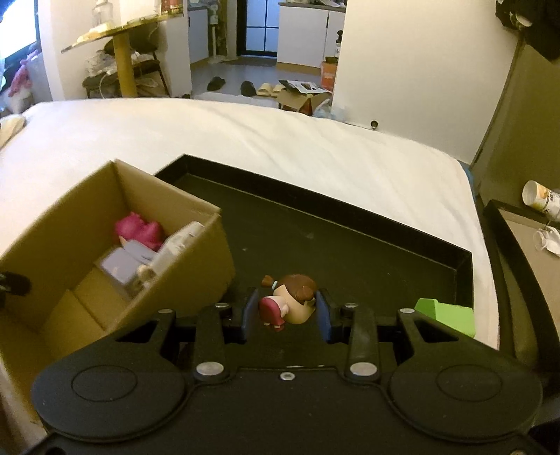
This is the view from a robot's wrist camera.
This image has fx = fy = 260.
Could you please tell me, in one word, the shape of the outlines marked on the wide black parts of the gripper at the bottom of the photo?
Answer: Oval
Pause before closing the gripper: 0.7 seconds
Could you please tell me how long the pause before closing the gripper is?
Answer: The pause before closing the gripper is 0.7 seconds.
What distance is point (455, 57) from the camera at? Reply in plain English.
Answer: Depth: 35.1 inches.
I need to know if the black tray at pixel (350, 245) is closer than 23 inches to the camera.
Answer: Yes
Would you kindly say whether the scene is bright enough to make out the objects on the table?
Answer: Yes, the scene is lit well enough to see the objects on the table clearly.
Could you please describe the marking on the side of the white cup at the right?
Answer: Brownish printed markings
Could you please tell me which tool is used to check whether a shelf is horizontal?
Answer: A spirit level
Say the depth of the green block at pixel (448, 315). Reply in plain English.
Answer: 7.2 inches, roughly.
